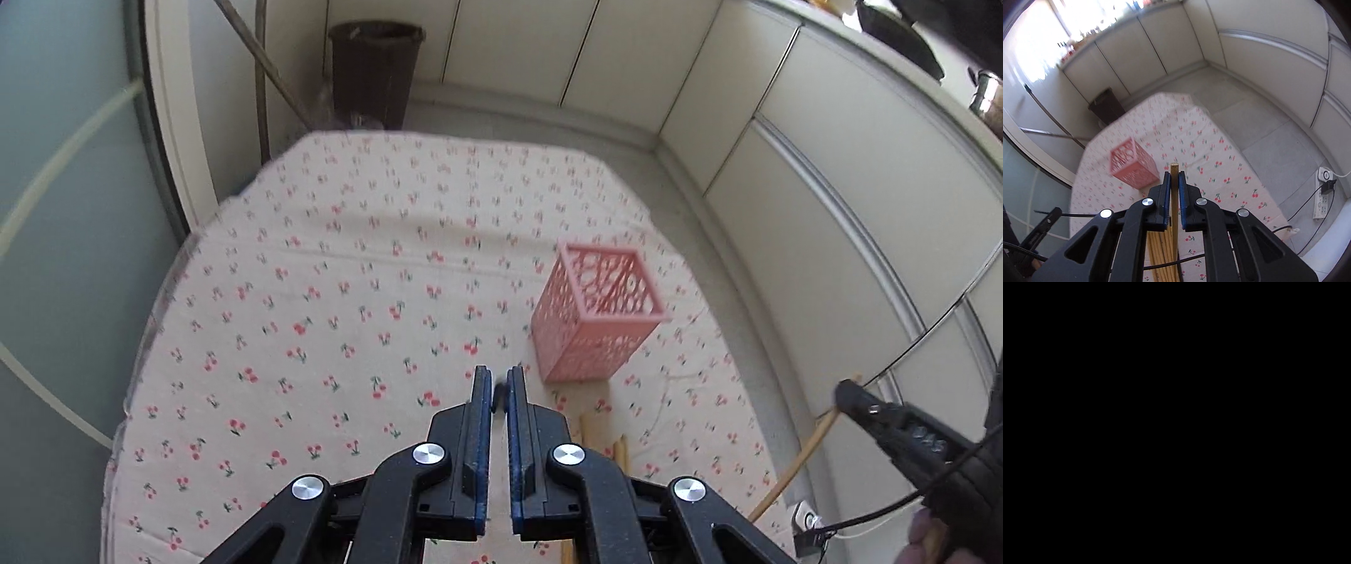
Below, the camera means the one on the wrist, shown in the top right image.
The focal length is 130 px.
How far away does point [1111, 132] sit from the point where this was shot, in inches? 21 in
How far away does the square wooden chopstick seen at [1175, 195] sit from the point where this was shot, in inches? 5 in
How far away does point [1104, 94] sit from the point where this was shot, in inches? 41 in
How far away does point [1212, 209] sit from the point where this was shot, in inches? 3 in
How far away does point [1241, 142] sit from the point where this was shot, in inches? 23 in
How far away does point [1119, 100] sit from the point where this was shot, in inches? 47 in
